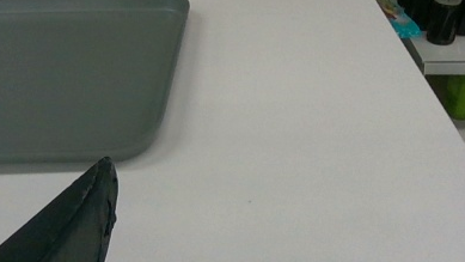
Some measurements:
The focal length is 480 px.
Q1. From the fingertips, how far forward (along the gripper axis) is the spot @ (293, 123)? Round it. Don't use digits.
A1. Twenty-one centimetres

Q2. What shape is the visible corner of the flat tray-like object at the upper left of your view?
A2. The visible corner is rounded.

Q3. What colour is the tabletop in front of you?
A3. The tabletop is white.

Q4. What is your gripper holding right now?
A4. Nothing that can be seen.

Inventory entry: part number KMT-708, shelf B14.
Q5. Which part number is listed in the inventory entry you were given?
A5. The part number listed is KMT-708.

